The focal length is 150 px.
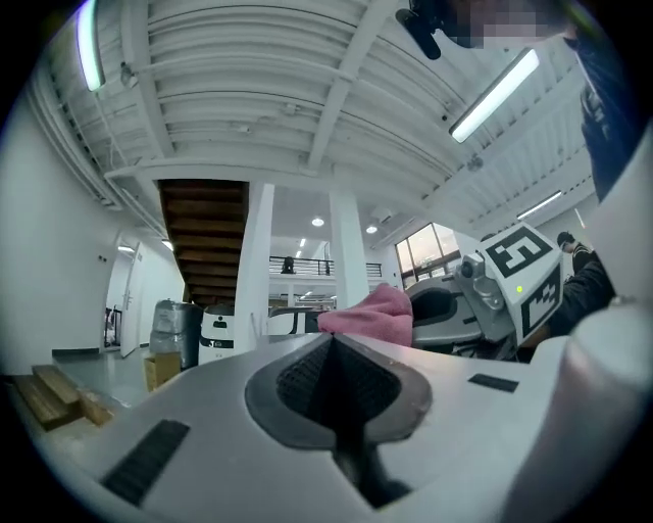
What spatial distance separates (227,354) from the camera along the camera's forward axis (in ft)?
4.633

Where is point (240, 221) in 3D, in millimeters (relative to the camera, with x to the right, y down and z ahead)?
(-1298, -525, 2030)

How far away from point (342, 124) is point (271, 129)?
0.707 meters

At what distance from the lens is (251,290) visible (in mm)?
1347

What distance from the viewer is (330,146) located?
148.7cm

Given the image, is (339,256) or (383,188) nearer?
(339,256)

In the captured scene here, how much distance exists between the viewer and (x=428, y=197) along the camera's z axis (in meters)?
2.198

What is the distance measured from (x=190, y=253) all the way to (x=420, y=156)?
3.634 meters

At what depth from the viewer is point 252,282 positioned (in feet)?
4.627

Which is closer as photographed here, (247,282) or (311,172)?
(247,282)

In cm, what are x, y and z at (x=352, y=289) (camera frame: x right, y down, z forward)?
(19.0, 26.8, 124.3)

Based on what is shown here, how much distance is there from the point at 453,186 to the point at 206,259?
12.943 ft

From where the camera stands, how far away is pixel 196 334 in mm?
1640

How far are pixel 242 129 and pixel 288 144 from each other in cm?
50.5

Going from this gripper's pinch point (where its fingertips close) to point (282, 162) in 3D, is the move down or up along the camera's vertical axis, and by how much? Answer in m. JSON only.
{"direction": "up", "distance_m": 1.069}

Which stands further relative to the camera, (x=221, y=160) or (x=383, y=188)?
(x=383, y=188)

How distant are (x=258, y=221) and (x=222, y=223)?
91.4 cm

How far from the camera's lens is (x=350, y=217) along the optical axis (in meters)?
1.513

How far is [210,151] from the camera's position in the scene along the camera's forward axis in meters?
1.222

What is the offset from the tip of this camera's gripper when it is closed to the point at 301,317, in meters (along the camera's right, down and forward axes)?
(-0.289, 0.553, 1.368)

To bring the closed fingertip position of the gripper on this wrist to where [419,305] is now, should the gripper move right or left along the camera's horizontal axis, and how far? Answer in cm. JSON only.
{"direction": "right", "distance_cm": 10.3}

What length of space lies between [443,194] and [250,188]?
2816 millimetres

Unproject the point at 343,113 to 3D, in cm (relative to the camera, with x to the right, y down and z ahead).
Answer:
(13.1, -135.8, 114.1)

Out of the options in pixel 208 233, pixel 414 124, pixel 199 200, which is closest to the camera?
pixel 414 124

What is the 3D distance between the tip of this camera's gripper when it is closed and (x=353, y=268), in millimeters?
1227

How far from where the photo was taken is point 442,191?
6.408 ft

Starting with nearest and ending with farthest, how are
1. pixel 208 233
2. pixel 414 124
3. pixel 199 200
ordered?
pixel 414 124 → pixel 199 200 → pixel 208 233
